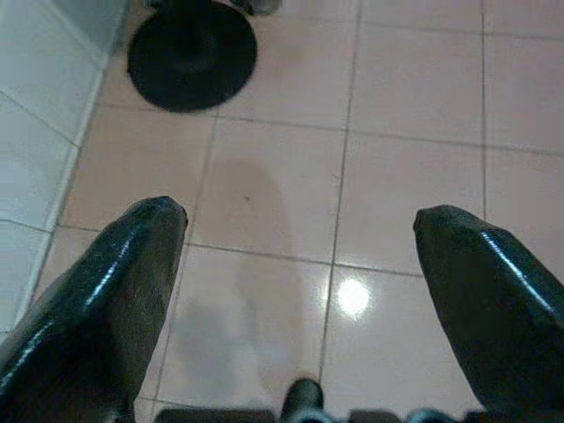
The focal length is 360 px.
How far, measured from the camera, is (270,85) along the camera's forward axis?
829mm

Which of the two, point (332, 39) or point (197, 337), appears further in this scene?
point (332, 39)

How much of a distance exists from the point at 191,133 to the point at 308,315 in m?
0.47

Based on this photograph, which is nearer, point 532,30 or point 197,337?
point 197,337

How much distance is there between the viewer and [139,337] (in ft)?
0.23

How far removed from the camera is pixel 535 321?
0.06 metres

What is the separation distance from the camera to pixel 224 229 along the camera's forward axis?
28.77 inches

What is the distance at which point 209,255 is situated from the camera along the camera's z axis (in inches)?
28.25

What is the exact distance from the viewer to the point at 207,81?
813 millimetres

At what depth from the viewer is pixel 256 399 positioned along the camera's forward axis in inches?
25.13

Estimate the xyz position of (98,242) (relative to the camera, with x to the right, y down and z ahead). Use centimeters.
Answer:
(-3.7, 0.7, 7.2)

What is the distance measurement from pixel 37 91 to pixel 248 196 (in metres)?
0.44

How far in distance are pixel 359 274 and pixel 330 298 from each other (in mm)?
73

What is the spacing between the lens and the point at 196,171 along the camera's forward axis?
30.45 inches

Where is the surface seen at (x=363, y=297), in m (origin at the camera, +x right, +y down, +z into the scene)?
(0.158, 0.172, 0.683)

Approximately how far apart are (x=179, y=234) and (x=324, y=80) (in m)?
0.79

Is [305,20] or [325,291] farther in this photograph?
[305,20]

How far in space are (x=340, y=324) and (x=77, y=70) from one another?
0.77 meters

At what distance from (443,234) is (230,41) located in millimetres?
863

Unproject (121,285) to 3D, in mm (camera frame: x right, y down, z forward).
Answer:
(-28, 14, 63)

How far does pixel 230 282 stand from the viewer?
2.300ft
